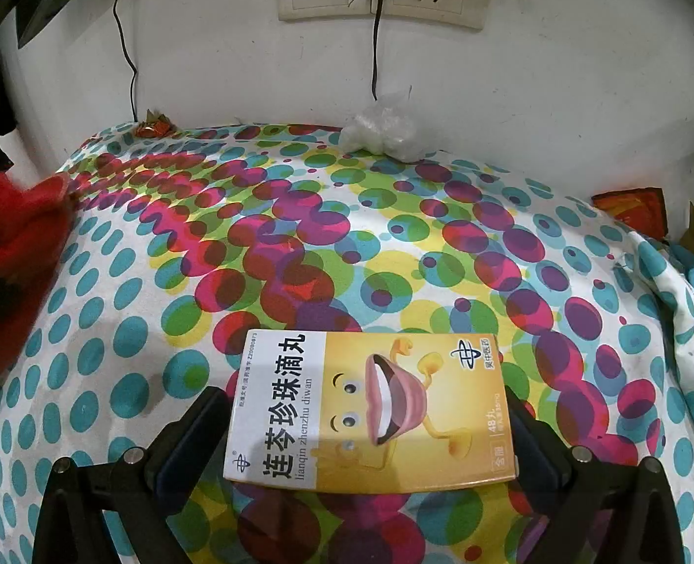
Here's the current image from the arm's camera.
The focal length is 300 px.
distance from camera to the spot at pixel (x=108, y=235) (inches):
7.3
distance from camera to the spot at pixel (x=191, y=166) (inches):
9.3
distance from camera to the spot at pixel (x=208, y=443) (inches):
3.2
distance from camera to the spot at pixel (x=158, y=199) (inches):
8.2
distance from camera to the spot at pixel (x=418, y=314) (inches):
5.2
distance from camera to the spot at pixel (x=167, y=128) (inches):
12.4
